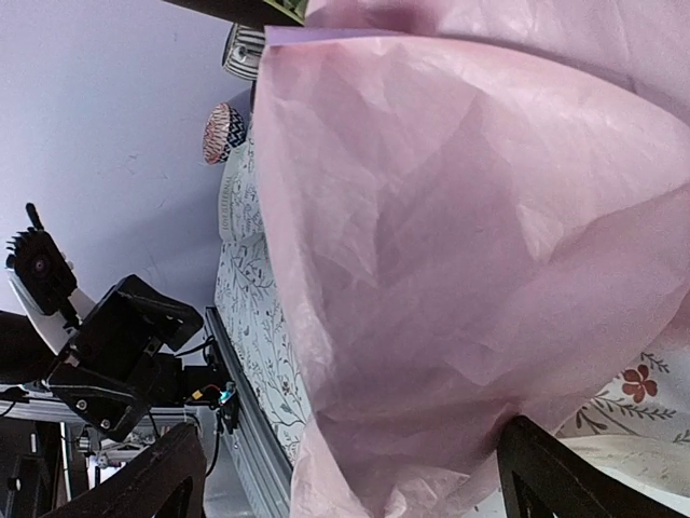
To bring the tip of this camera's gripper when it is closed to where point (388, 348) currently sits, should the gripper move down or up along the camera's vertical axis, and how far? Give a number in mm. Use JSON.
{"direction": "up", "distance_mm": 34}

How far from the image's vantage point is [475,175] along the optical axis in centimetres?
6.6

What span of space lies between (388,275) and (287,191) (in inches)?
1.12

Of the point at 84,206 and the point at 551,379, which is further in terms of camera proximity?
the point at 84,206

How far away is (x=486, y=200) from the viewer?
0.217 feet

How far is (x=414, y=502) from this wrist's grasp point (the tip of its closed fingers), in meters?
0.026

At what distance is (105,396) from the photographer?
0.166 metres

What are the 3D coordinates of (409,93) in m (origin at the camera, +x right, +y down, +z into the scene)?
(0.012, -0.033, 0.068)

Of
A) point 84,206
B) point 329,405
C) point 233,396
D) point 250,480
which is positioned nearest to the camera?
point 329,405

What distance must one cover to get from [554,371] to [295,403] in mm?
297

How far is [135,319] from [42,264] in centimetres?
8.3

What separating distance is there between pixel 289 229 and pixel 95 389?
0.572 ft

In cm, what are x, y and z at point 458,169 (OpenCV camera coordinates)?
(2.1, -1.7, 6.6)

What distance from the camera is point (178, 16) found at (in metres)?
0.552

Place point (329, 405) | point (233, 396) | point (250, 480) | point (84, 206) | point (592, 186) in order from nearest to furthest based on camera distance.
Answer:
1. point (592, 186)
2. point (329, 405)
3. point (250, 480)
4. point (233, 396)
5. point (84, 206)

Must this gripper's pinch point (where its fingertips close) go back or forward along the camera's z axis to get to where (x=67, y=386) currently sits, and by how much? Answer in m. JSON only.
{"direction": "forward", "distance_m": 0.072}

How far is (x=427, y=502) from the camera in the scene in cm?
8.9

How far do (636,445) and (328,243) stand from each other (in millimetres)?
133

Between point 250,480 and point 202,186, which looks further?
point 202,186

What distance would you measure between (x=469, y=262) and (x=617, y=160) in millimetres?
35

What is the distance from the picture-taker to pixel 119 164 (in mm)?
590

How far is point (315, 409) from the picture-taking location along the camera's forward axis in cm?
7.9

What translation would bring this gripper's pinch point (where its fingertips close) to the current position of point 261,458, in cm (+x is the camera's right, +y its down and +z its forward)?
(-11.0, 20.3, 31.8)

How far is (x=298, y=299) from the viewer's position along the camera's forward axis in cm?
7.9

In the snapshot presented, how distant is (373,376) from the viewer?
7.5cm

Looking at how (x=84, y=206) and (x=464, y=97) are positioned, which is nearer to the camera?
(x=464, y=97)

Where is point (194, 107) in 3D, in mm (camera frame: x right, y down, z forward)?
(-294, -289, 629)
